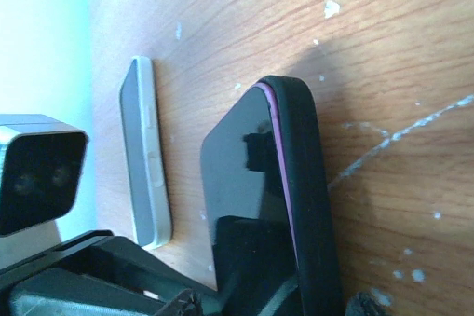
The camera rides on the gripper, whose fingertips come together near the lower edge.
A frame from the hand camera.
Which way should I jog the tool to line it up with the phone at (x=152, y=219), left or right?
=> Left.
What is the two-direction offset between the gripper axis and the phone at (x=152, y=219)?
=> 0.089 m left, 0.074 m down.
